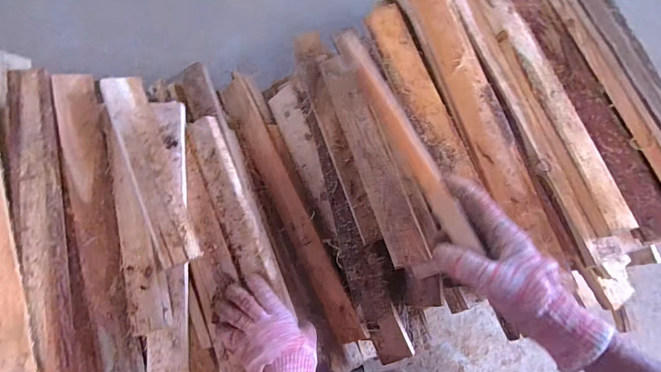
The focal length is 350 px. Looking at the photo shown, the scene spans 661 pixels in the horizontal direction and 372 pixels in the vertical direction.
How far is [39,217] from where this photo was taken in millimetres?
476

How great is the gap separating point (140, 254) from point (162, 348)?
137mm

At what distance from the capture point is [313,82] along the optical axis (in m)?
0.586

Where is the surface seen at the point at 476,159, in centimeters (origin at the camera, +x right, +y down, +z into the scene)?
(20.6, -3.7, 49.0)

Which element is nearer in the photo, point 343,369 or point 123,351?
point 123,351

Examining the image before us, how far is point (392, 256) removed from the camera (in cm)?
49.3

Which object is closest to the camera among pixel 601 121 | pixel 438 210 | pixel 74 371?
pixel 438 210

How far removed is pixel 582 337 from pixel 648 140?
14.89 inches

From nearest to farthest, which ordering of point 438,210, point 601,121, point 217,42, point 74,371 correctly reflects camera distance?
point 438,210
point 74,371
point 601,121
point 217,42

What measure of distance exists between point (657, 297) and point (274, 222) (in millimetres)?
1093

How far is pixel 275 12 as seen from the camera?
1341 mm

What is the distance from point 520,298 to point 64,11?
172.5 centimetres

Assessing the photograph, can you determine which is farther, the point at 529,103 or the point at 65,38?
the point at 65,38

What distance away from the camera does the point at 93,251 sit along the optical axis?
491 millimetres

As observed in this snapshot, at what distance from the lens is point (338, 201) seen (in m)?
0.553

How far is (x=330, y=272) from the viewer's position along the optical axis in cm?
54.4

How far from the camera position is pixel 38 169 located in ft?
1.619

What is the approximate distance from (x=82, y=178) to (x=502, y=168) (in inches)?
23.79

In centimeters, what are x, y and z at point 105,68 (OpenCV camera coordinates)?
(-76.3, -39.8, 118.0)

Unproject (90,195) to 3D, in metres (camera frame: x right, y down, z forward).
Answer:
(-0.355, 0.014, 0.513)

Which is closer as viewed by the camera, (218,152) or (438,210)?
(438,210)

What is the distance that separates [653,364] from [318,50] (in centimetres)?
58.8

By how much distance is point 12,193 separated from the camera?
18.68 inches
